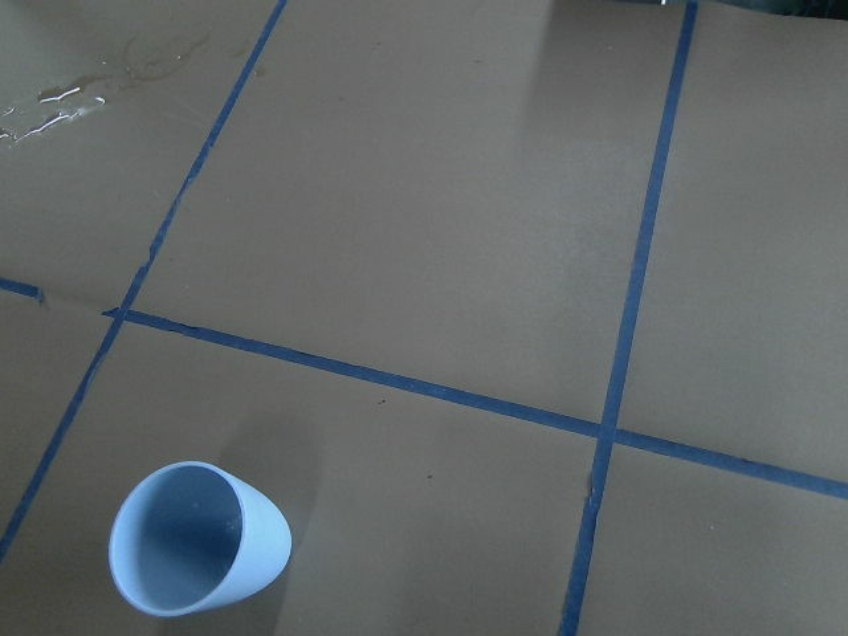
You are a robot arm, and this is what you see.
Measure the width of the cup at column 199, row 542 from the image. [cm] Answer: Roughly 10.0 cm.
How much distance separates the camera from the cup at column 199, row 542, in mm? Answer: The cup at column 199, row 542 sits about 413 mm away.
